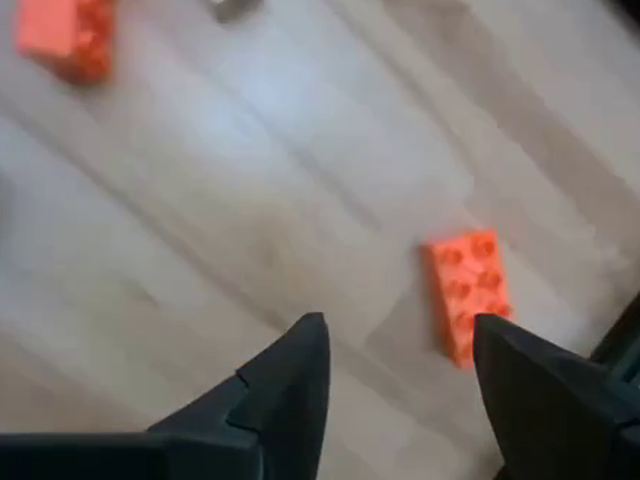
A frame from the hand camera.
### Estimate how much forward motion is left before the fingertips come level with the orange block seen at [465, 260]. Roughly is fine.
5 inches forward.

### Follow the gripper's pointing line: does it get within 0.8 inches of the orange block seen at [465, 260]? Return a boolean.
False

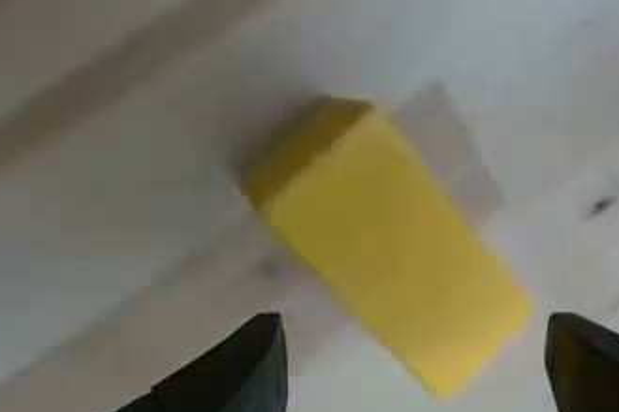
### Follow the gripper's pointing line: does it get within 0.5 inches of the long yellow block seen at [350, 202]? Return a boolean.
False

